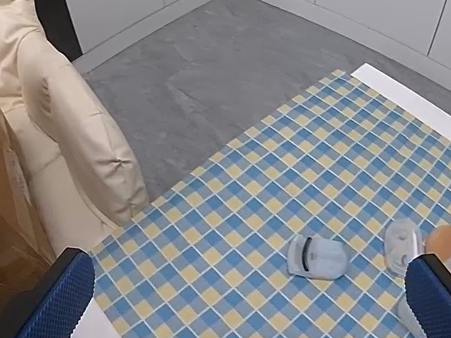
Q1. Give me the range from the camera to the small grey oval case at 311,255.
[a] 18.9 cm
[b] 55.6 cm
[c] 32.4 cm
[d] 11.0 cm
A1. c

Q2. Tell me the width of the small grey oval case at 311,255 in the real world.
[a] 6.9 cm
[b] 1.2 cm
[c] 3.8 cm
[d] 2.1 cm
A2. c

